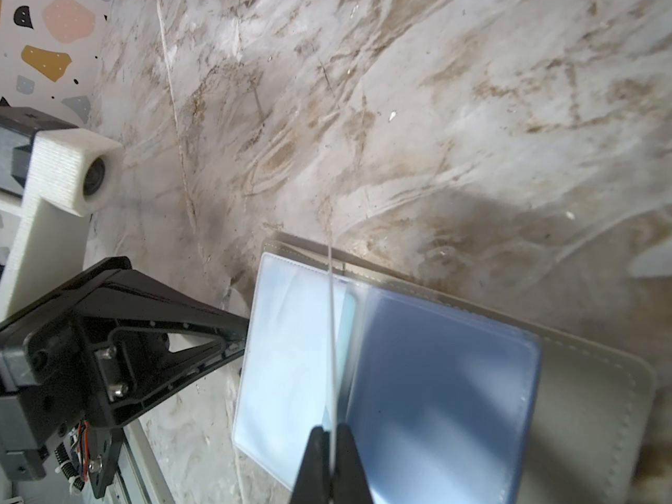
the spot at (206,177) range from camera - 24.8 cm
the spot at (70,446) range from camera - 38.3 cm
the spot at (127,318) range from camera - 16.6 cm
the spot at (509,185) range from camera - 11.5 cm
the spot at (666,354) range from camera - 8.9 cm
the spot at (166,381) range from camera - 18.0 cm
